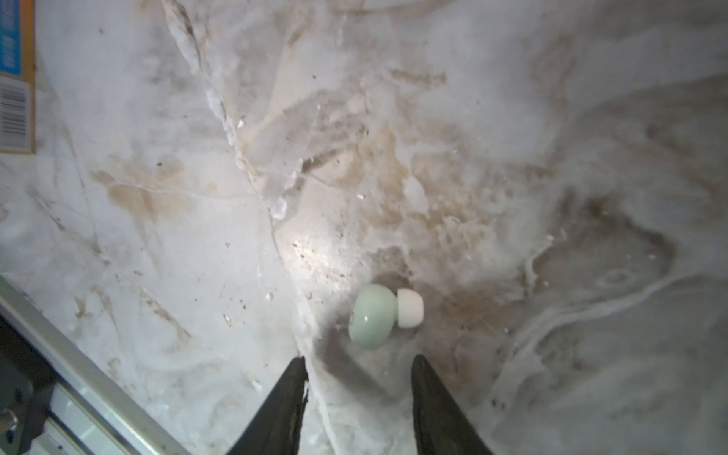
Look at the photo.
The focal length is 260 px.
### Which is more close to camera, the surface at (200, 362) or the surface at (424, 196)? Return JSON.
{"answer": "surface at (424, 196)"}

### Give the depth of the surface at (137, 439) relative to the camera. I need it in centimetres. Return JSON.
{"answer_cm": 14.4}

### distance from the surface at (137, 439) to the surface at (321, 52)? I need it in centimetres. Return JSON.
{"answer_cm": 21.2}

### closer one? the surface at (321, 52) / the surface at (109, 251)
Return JSON.
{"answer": "surface at (321, 52)"}

### Looking at this photo, what's the depth of the surface at (450, 106)? I need it in centimetres. Return JSON.
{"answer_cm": 8.3}

### How far into the scene is the surface at (555, 193), counting from the camera? I need it in centimetres. Return JSON.
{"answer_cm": 7.9}

### how far the surface at (424, 196) from the surface at (200, 362)
I need it in centimetres. Return JSON.
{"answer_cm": 12.9}

